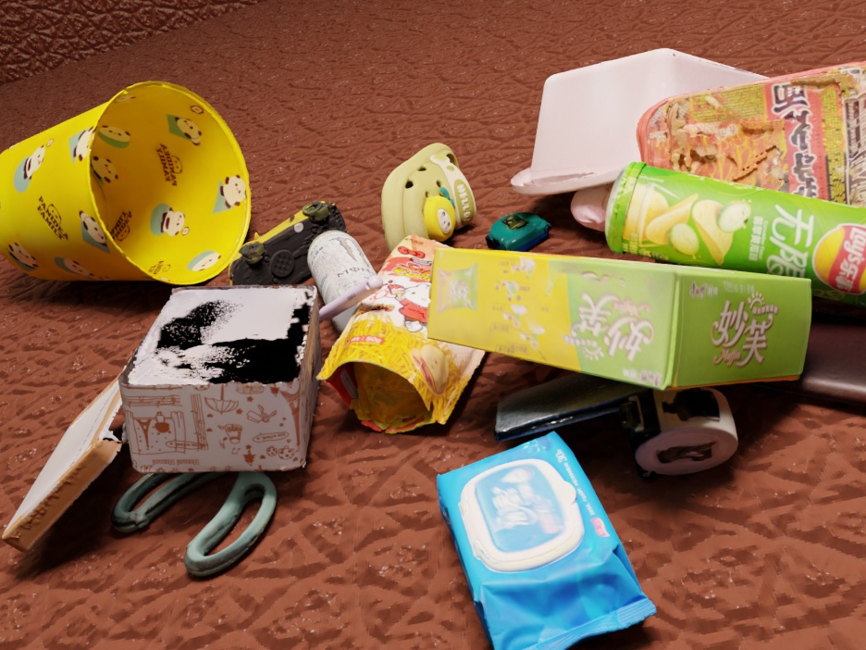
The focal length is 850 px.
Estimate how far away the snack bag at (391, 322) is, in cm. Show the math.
Opposite edges: (446, 246), (347, 406)
Real span ≈ 16.0 cm
Apparent span = sqrt((446 - 347)^2 + (406 - 246)^2) = 188 px
Distance = focal length * real span / apparent span = 850 * 16.0 / 188 = 72.3 cm
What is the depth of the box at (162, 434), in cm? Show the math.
Opposite edges: (2, 535), (309, 440)
Real span ≈ 25.7 cm
Apparent span = sqrt((309 - 2)^2 + (535 - 440)^2) = 321 px
Distance = focal length * real span / apparent span = 850 * 25.7 / 321 = 68.1 cm
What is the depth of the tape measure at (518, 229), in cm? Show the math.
Opposite edges: (489, 229), (549, 233)
Real span ≈ 6.0 cm
Apparent span = sqrt((549 - 489)^2 + (233 - 229)^2) = 60 px
Distance = focal length * real span / apparent span = 850 * 6.0 / 60 = 85.0 cm
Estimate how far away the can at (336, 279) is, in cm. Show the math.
Opposite edges: (318, 235), (352, 315)
Real span ≈ 8.5 cm
Apparent span = sqrt((352 - 318)^2 + (315 - 235)^2) = 87 px
Distance = focal length * real span / apparent span = 850 * 8.5 / 87 = 83.0 cm
